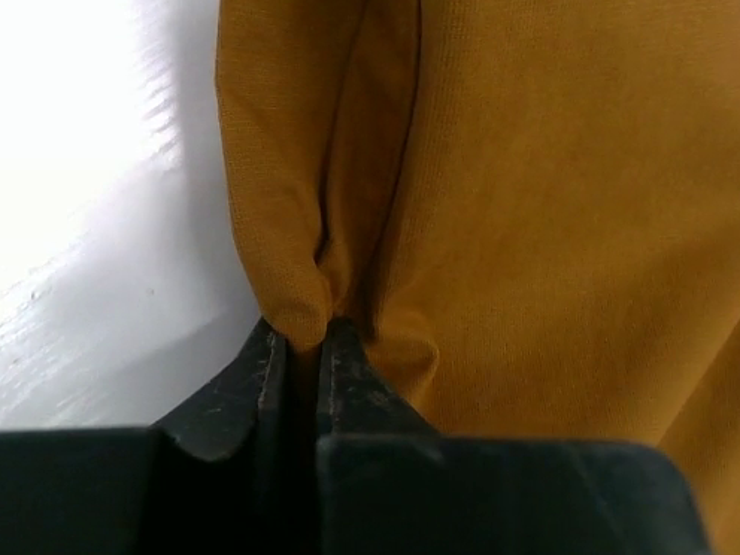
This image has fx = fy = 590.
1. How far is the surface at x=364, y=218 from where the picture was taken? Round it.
Estimated at 14 cm.
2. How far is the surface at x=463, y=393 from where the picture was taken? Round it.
Estimated at 15 cm.
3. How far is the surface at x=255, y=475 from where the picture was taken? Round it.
Estimated at 7 cm.
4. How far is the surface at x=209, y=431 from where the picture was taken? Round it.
Estimated at 8 cm.
